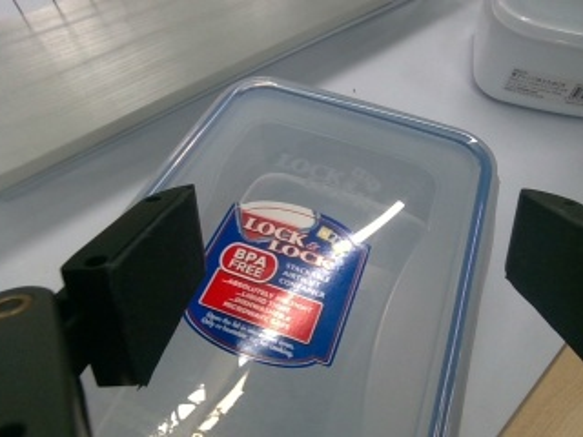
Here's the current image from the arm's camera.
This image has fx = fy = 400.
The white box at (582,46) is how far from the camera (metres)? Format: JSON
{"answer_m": 0.223}

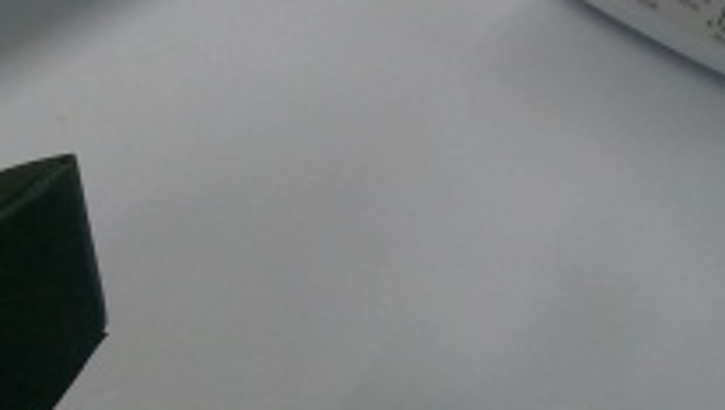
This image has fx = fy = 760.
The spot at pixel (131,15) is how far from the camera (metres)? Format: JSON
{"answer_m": 0.213}

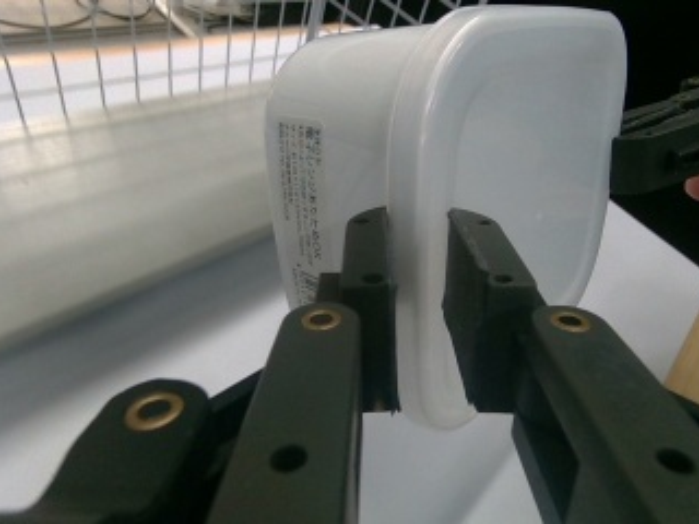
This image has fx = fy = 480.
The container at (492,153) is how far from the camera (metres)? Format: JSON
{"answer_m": 0.157}

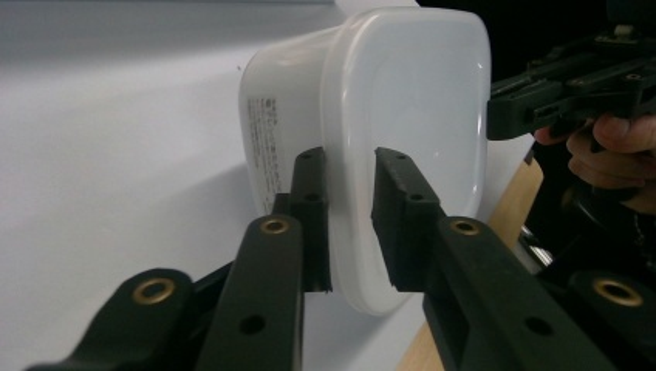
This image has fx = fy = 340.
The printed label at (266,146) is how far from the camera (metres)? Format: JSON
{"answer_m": 0.157}

